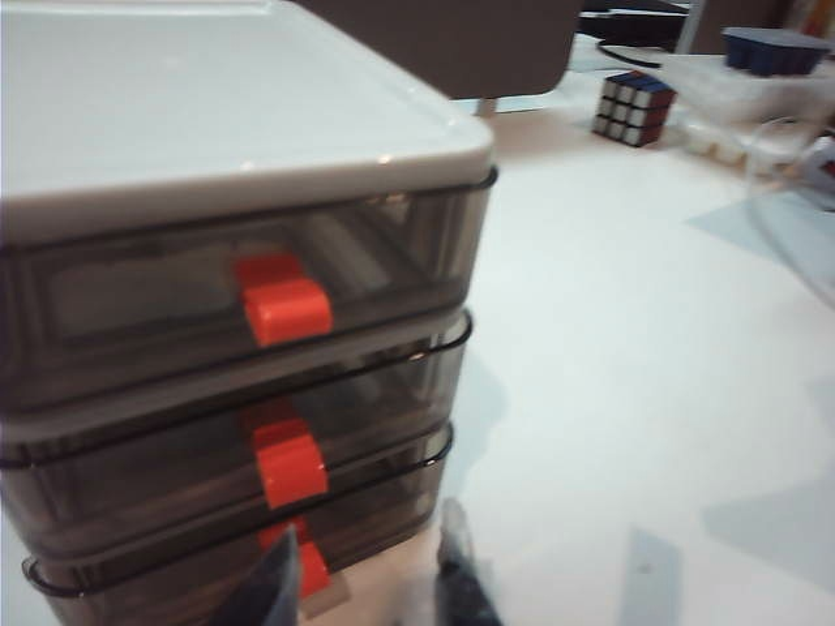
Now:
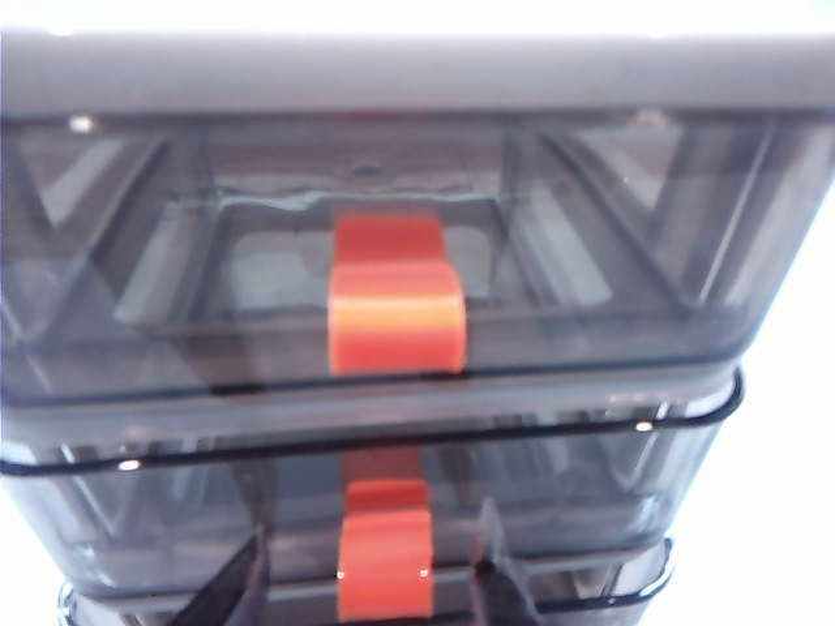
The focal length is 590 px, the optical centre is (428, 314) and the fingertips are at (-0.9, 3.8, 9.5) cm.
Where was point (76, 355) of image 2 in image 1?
[83, 367]
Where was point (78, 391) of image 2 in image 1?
[83, 391]
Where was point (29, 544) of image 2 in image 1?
out of view
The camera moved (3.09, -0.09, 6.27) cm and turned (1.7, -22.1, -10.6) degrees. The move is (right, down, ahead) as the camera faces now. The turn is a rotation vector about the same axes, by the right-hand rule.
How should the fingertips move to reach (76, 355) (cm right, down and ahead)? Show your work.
Match in image 1: (83, 367)
Lens distortion: small
Without the rotation = (83, 367) rotated by (-1.7, 22.1, 10.6) degrees = (337, 340)
Parallax in x = 337 - 76 = 261 px
Pixels from centre = 337 - 428 = -91 px
Depth = (focal length × move right - pixels from centre × move ahead) / parallax = (590 × 3.09 - (-91) × 6.27) / 261 = (1823.1 - (-570.57)) / 261 = 2393.67 / 261 = 9.2 cm
Right of the camera = (x - centre x) × depth / focal length = (76 - 428) × 9.2 / 590 = -5.5 cm
Down from the camera = (y - centre y) × depth / focal length = (355 - 314) × 9.2 / 590 = 0.6 cm
Offset = (right, down, depth) - fingertips = (-5.5, 0.6, 9.2) - (-0.9, 3.8, 9.5) = (-4.6, -3.2, -0.3) cm
Between the fingers? no
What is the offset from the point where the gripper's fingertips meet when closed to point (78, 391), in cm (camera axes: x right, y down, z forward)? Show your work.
Match in image 1: (83, 391)
Lens distortion: small
Without the rotation = (83, 391) rotated by (-1.7, 22.1, 10.6) degrees = (333, 361)
Parallax in x = 333 - 78 = 255 px
Pixels from centre = 333 - 428 = -95 px
Depth = (focal length × move right - pixels from centre × move ahead) / parallax = (590 × 3.09 - (-95) × 6.27) / 255 = (1823.1 - (-595.65)) / 255 = 2418.75 / 255 = 9.5 cm
Right of the camera = (x - centre x) × depth / focal length = (78 - 428) × 9.5 / 590 = -5.6 cm
Down from the camera = (y - centre y) × depth / focal length = (391 - 314) × 9.5 / 590 = 1.2 cm
Offset = (right, down, depth) - fingertips = (-5.6, 1.2, 9.5) - (-0.9, 3.8, 9.5) = (-4.7, -2.6, 0.0) cm
Between the fingers? no
